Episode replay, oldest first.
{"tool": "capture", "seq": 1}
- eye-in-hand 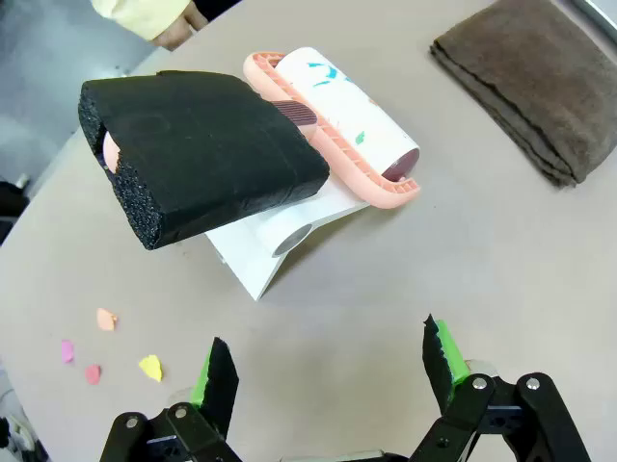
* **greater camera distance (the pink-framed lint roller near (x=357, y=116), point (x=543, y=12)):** point (x=543, y=12)
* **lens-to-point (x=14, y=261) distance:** 28.4 centimetres
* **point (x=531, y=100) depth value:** 21.6 centimetres
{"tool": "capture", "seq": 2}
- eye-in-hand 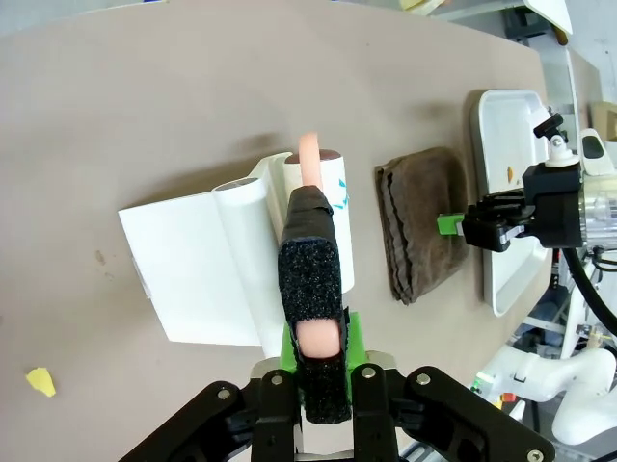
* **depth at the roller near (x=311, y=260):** 9.8 centimetres
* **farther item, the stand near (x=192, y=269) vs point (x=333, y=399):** the stand near (x=192, y=269)
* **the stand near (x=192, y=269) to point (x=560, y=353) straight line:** 224.6 centimetres
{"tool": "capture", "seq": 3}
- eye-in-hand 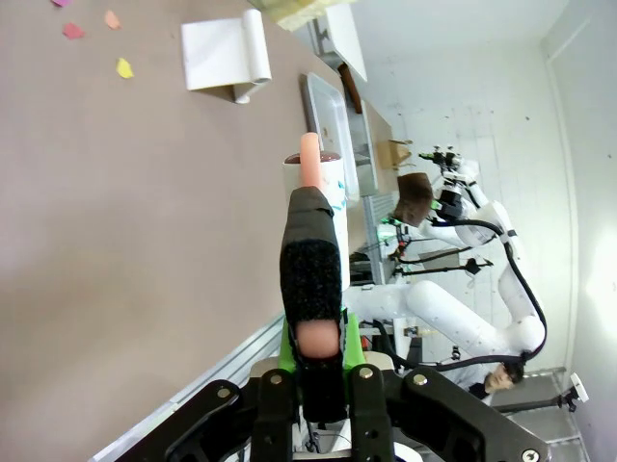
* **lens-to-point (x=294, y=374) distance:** 11.1 centimetres
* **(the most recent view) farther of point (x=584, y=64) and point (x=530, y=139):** point (x=530, y=139)
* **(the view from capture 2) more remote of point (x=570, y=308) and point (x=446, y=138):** point (x=570, y=308)
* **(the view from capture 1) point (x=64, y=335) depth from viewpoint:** 26.5 centimetres
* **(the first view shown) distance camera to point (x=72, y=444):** 25.4 centimetres
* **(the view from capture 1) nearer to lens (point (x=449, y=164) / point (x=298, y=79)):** point (x=298, y=79)
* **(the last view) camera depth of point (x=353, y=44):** 151.2 centimetres
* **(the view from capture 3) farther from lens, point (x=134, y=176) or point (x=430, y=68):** point (x=430, y=68)
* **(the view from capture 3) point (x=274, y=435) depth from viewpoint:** 8.2 centimetres
